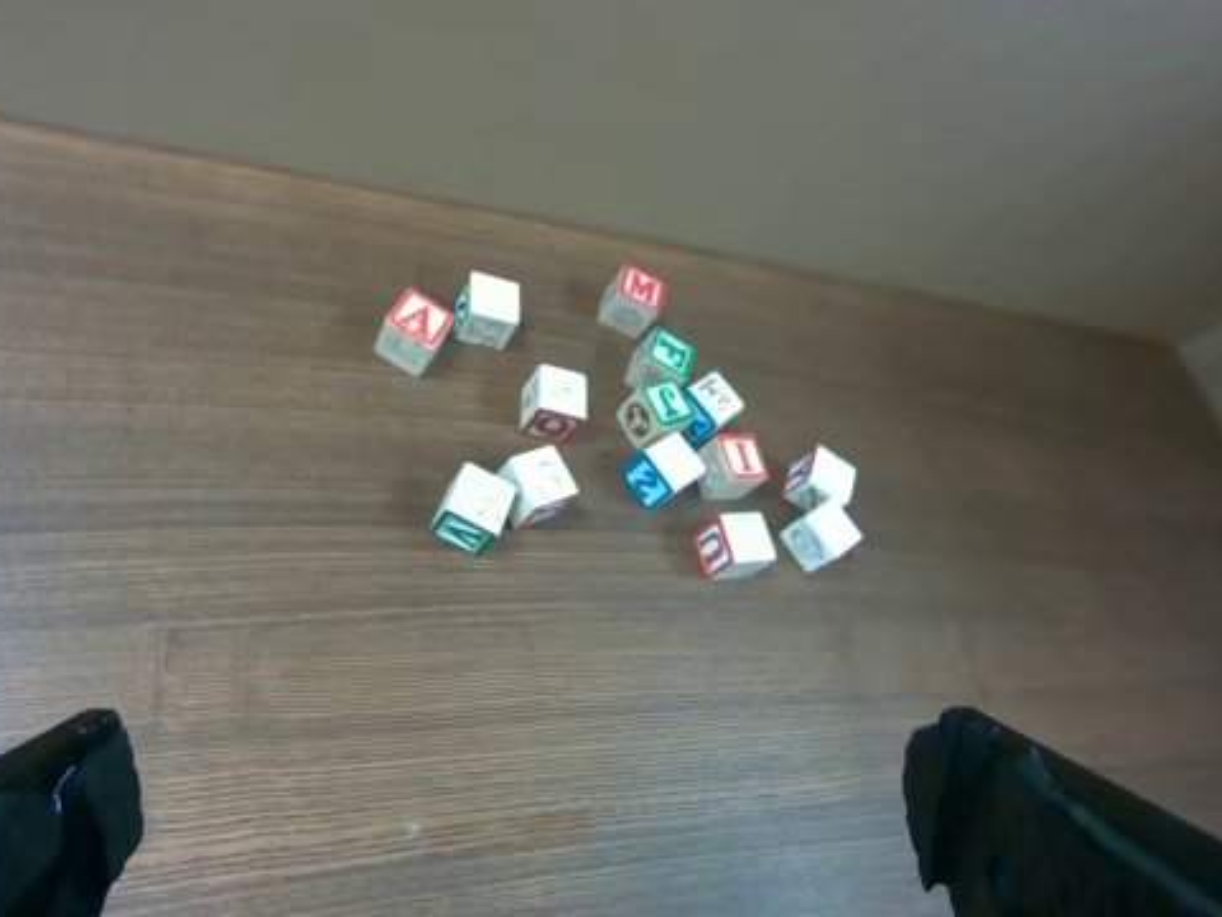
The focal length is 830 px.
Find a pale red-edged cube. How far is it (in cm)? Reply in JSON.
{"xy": [734, 467], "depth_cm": 48.8}
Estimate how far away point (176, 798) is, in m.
0.326
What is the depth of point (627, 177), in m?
0.549
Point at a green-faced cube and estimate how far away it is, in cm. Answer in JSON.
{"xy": [469, 520], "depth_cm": 40.3}
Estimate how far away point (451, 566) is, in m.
0.419
